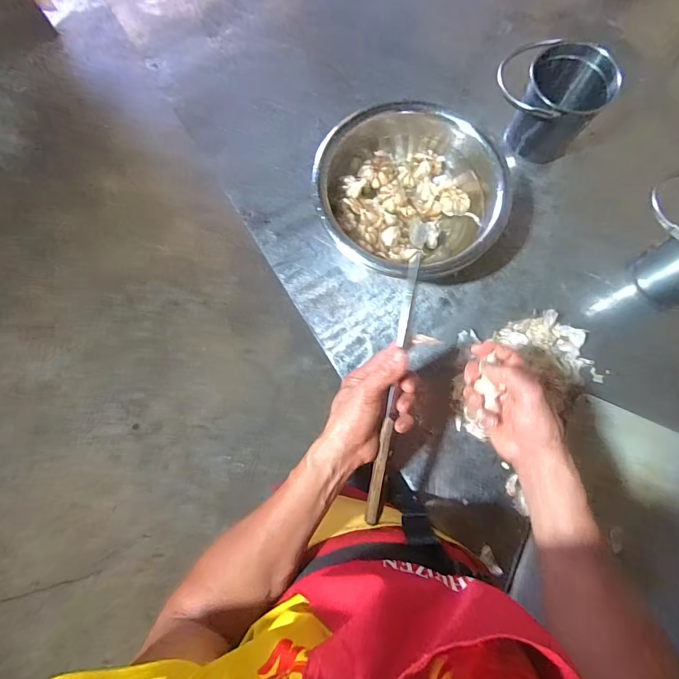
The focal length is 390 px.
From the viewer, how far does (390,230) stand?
0.61 m

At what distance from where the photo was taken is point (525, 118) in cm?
66.5

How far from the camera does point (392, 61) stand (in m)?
0.79

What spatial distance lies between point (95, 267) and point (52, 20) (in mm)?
1190

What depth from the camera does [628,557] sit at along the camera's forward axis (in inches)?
21.99

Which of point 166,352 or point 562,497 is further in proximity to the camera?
point 166,352

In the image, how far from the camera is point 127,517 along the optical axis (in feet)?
4.10

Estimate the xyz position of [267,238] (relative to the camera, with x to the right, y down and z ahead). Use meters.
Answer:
(-0.125, -0.175, 0.679)

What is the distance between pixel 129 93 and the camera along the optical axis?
1.85 m

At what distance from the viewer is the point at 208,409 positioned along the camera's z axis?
4.486ft

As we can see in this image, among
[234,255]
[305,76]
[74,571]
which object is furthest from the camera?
[234,255]

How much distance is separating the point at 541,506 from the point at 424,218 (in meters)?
0.45

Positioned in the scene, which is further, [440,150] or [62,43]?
[62,43]

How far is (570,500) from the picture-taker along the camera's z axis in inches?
15.35

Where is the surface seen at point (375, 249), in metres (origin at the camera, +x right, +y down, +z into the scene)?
(0.056, -0.143, 0.623)

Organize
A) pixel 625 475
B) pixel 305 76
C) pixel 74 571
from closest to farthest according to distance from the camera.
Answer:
pixel 625 475 < pixel 305 76 < pixel 74 571

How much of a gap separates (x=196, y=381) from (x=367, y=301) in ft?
3.07

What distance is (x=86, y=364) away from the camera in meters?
1.38

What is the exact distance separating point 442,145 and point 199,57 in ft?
1.66

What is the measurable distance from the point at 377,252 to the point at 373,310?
9.6 centimetres

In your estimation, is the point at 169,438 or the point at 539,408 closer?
the point at 539,408

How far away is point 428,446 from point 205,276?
121.7 cm

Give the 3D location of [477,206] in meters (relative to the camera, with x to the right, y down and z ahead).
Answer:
(0.230, -0.220, 0.651)
